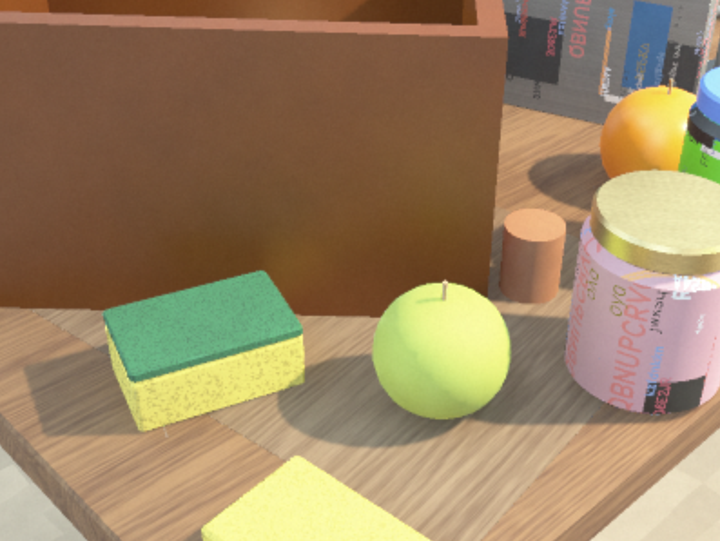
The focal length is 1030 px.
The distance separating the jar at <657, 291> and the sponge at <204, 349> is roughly 22 cm.
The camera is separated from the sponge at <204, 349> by 51 cm.
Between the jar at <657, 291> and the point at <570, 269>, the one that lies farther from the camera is the point at <570, 269>.
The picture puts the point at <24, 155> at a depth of 55 cm.
